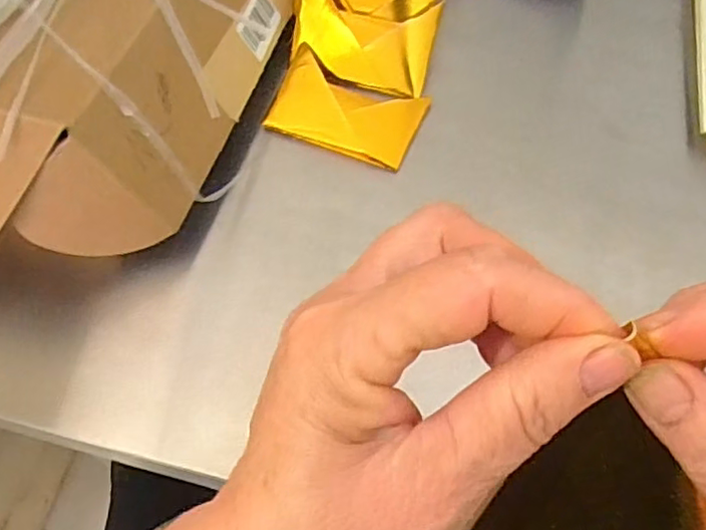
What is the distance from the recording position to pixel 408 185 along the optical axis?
0.411 metres

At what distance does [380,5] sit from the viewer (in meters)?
0.475

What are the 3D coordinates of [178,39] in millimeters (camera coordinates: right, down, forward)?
(-101, -130, 360)

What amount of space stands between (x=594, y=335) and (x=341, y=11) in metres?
0.373

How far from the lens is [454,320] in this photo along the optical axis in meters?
0.149

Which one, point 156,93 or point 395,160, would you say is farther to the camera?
point 395,160

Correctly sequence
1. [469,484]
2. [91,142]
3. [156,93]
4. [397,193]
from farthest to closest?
[397,193]
[156,93]
[91,142]
[469,484]

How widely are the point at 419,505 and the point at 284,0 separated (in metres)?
0.404

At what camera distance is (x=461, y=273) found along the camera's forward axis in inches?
5.83

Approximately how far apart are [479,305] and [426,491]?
4.5 cm

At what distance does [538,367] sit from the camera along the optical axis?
14.8 centimetres

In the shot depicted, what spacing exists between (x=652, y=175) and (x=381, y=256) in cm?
31.5

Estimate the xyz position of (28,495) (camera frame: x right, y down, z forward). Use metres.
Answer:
(-0.469, 0.333, 0.896)

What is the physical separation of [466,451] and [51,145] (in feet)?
0.862

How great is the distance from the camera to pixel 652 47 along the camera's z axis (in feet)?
1.612

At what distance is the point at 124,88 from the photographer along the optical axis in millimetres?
339

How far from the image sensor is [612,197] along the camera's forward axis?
1.342ft

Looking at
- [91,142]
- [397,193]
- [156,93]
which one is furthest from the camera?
[397,193]

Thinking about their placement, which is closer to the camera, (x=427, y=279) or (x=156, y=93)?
(x=427, y=279)

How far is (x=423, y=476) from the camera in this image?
0.147m

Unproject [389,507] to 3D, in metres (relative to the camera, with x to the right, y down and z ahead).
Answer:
(0.009, 0.057, 0.146)

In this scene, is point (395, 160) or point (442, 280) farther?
point (395, 160)

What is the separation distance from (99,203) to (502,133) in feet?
0.886
